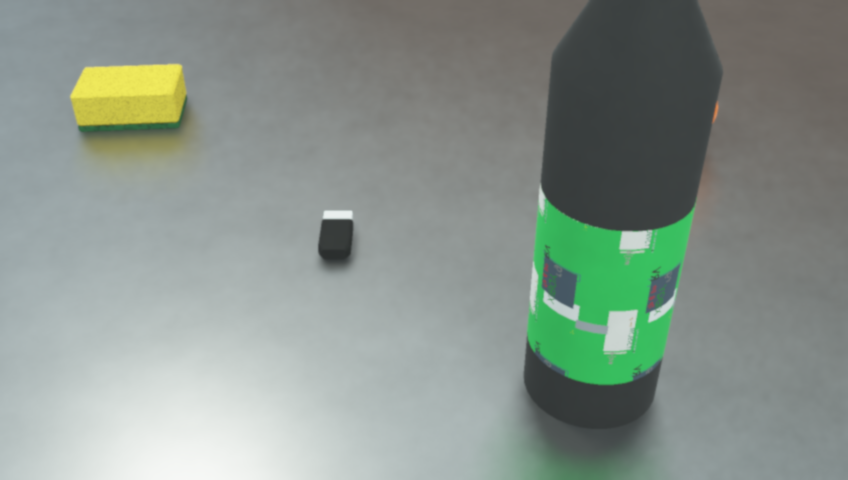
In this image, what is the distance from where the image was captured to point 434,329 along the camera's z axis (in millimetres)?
658

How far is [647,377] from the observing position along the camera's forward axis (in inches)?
22.37

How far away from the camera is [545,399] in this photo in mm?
588

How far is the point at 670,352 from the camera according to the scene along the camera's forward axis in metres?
0.638

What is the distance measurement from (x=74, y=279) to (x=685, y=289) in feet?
1.530

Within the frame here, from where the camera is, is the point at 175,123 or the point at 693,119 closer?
the point at 693,119

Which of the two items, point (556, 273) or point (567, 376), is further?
point (567, 376)

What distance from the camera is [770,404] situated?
599 mm

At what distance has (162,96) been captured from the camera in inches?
34.21

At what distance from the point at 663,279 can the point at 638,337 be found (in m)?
0.041

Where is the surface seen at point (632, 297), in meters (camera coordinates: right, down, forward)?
(0.118, 0.032, 0.518)

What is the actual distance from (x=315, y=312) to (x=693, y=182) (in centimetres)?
30.1

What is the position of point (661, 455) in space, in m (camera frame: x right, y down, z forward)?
(0.146, 0.133, 0.565)

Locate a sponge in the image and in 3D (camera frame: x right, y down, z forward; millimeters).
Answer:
[129, 98], at (-279, -134, 868)

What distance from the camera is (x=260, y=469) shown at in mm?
556

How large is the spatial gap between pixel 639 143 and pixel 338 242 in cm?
31.9

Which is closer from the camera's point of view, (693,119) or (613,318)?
(693,119)

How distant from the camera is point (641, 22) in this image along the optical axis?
439 millimetres
